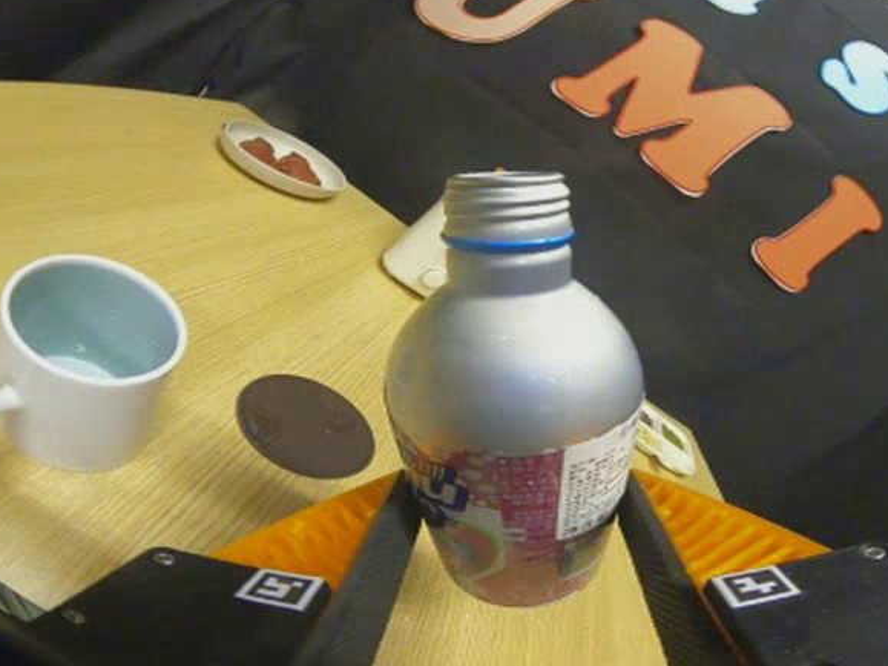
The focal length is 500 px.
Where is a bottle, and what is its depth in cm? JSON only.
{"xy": [514, 395], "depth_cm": 10.3}
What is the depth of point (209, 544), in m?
0.17
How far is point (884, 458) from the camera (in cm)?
78.5
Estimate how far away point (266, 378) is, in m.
0.31
